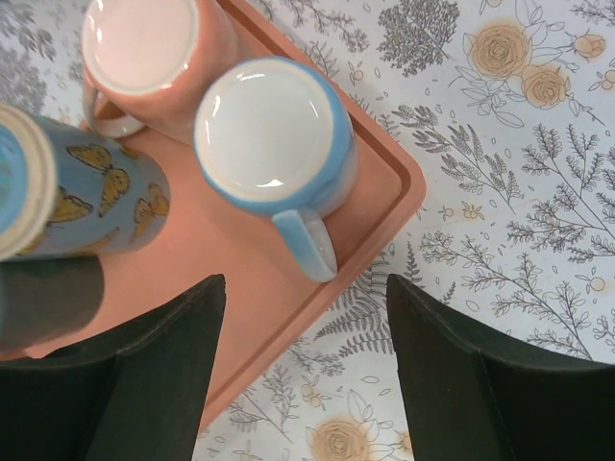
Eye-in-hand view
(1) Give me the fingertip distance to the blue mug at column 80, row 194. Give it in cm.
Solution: 14.1 cm
